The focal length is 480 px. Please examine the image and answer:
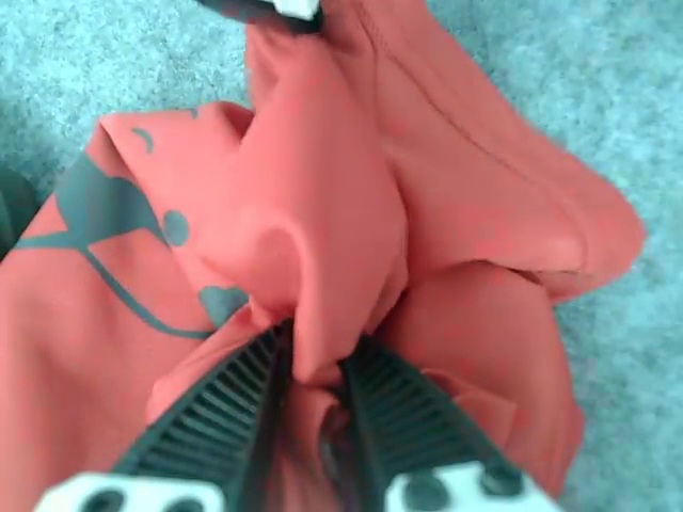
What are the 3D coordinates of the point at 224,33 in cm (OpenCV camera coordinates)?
(-3.4, -6.8, 14.6)

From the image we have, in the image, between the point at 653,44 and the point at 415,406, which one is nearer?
the point at 415,406

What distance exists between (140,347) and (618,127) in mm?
141

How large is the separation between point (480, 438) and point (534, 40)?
0.342ft

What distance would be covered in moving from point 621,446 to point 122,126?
15.7cm

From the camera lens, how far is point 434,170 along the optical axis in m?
0.126

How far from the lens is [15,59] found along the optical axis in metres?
0.159

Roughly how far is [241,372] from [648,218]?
108mm

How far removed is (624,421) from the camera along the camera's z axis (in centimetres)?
12.2

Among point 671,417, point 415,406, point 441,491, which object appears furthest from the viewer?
point 671,417

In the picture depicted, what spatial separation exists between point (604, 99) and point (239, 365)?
0.114 m

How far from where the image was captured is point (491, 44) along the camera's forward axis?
0.131 metres

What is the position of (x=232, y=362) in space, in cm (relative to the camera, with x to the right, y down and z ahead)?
(-2.4, 2.3, 10.8)

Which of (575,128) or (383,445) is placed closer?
(383,445)

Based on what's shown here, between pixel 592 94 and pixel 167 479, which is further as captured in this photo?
pixel 592 94

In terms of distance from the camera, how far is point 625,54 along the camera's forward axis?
4.94 inches

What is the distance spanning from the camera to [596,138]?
126 mm

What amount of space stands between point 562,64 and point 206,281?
0.113 metres

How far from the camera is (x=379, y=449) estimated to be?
0.086 metres

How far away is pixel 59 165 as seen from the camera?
0.502 ft

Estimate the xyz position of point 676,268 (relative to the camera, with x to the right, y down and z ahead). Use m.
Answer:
(0.085, 0.003, 0.122)

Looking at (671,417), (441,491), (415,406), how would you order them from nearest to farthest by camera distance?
(441,491) < (415,406) < (671,417)

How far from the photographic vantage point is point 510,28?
131 mm
